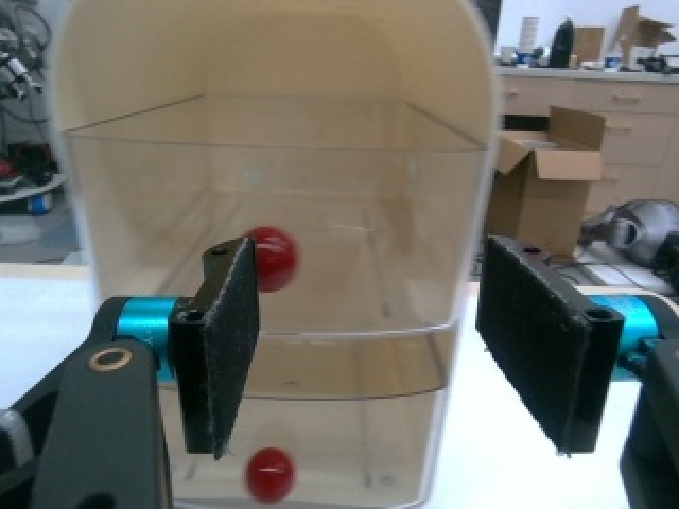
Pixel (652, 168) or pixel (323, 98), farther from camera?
Pixel (652, 168)
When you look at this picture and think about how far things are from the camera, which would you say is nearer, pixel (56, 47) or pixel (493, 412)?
Pixel (56, 47)
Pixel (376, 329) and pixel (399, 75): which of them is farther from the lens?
Pixel (399, 75)
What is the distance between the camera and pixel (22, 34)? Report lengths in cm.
234.7 centimeters
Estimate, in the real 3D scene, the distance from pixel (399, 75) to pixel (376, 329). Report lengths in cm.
16.7 centimeters
